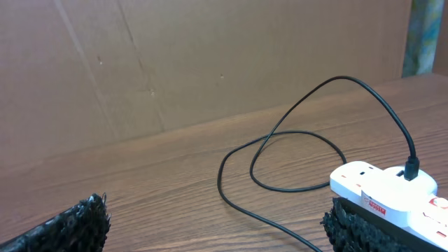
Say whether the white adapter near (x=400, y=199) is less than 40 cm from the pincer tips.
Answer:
Yes.
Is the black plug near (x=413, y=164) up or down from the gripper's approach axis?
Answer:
It's down.
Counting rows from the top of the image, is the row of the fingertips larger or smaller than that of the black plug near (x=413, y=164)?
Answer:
The row number is larger for the fingertips.
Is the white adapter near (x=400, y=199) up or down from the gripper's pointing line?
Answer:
Shift down.
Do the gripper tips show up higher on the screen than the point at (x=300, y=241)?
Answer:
Yes.
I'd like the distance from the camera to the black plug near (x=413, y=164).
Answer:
Its depth is about 23.4 cm.
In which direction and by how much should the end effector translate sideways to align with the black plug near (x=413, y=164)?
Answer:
Maybe 19.8 cm right.
